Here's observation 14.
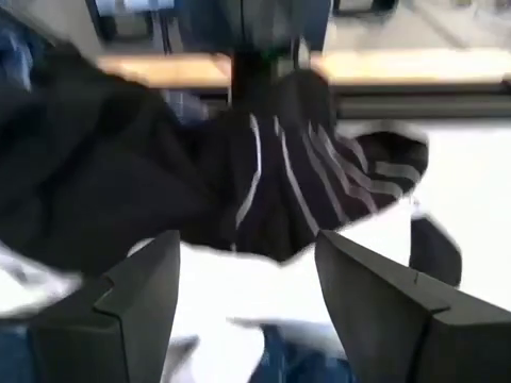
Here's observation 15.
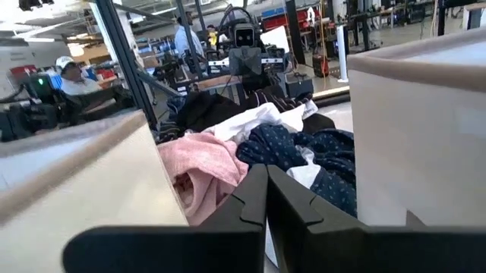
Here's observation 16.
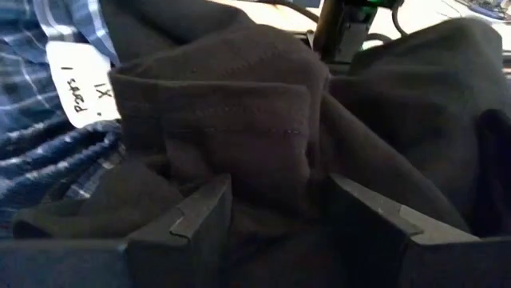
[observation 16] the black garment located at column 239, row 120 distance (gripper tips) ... 3.3 centimetres
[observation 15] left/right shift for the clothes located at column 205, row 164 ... 5.5 centimetres left
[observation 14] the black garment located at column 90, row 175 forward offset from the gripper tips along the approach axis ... 8.6 centimetres
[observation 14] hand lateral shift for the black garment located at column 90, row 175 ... 8.0 centimetres left
